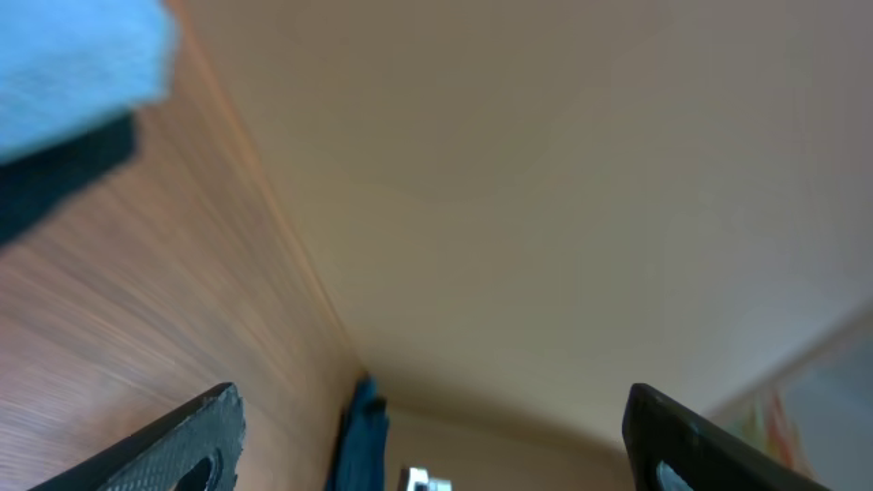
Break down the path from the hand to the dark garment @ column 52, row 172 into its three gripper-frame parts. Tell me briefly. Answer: 8.5 inches to the left, 0.1 inches up and 6.6 inches forward in the hand's frame.
